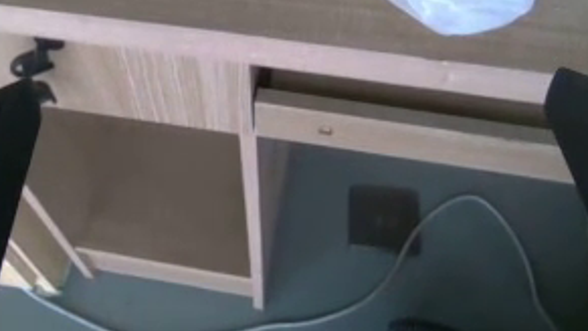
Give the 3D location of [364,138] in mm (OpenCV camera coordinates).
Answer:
(53, -21, 509)

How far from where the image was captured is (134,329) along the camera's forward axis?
1012mm

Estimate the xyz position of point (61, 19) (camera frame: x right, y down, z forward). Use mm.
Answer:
(-148, -93, 403)

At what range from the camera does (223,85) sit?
0.47 meters

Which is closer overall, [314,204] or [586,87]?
[586,87]

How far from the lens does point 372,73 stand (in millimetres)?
409

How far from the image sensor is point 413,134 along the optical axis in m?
0.49

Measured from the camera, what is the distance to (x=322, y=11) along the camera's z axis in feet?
1.33

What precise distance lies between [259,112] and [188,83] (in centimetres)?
5.9

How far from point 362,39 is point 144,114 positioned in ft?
0.68

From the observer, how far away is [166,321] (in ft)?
3.34

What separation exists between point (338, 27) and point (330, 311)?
701 mm

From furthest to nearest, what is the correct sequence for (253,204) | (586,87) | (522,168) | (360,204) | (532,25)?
(360,204)
(253,204)
(522,168)
(532,25)
(586,87)

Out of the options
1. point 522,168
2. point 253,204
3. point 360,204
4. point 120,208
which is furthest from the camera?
point 360,204

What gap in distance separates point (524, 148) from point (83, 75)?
1.064 feet

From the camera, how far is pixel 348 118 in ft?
1.59

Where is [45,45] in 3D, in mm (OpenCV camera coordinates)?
(-172, -83, 439)

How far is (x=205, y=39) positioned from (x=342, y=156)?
0.77 m

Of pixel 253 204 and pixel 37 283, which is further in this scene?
pixel 37 283

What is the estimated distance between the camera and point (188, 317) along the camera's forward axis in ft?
3.35

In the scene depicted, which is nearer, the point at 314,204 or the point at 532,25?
the point at 532,25

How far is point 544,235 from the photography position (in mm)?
1105

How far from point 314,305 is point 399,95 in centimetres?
61.5
